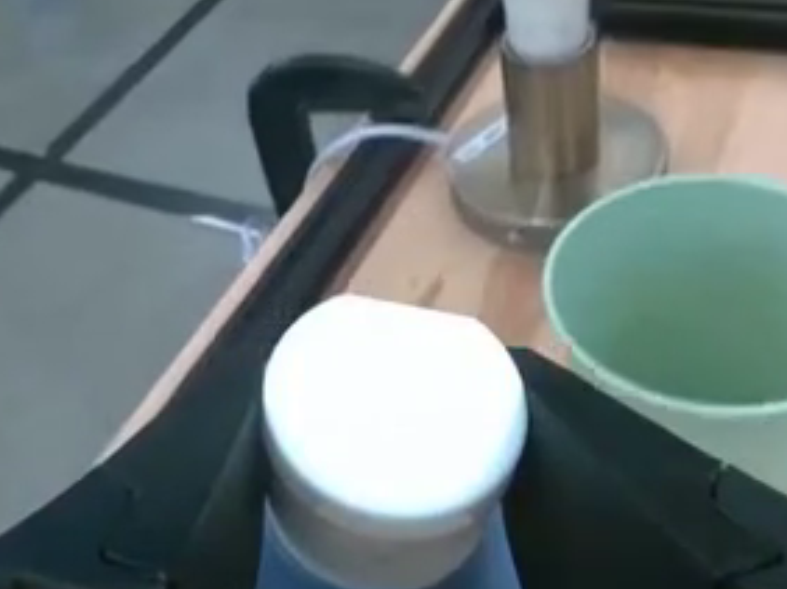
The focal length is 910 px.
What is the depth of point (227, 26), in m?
2.389
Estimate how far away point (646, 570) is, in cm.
6.8
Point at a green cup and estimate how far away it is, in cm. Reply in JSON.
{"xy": [724, 294], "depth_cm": 26.2}
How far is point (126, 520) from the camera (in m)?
0.064
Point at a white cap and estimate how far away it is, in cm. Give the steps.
Position in the image: (394, 403)
Endpoints: (267, 428), (511, 471)
Span in the image = √((511 − 267)² + (471 − 428)²) = 248 px
Physical span ≈ 2.4 cm
Distance from the camera = focal length × physical span ÷ span in the image = 910 × 2.4 ÷ 248 = 8.8 cm
